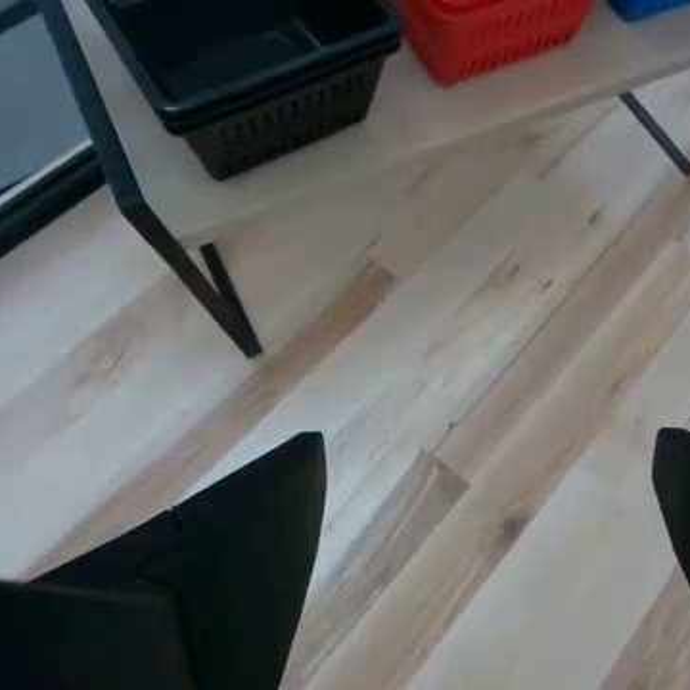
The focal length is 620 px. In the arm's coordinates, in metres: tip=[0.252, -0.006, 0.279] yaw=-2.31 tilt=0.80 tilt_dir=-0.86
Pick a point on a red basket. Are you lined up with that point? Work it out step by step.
Red basket: at (472, 37)
Going straight down, the gripper lands at: (393, 592)
Error right in the picture ≈ 0.023 m
Error up in the picture ≈ 0.259 m
Picture right, in the arm's axes = (cos(yaw), sin(yaw)) = (cos(-2.31), sin(-2.31)) = (-0.674, -0.739)
Picture up, in the arm's axes = (-sin(yaw), cos(yaw)) = (0.739, -0.674)
Move = error right * picture right + error up * picture up = 0.023 * (-0.674, -0.739) + 0.259 * (0.739, -0.674) = (0.176, -0.192) m
Goal = tip + move = (0.252, -0.006) + (0.176, -0.192) = (0.428, -0.198) m
Distance to move = sqrt(0.176^2 + (-0.192)^2) = 0.260 m
Lined up (within 0.02 m)? 0.260 >= 0.02, so no
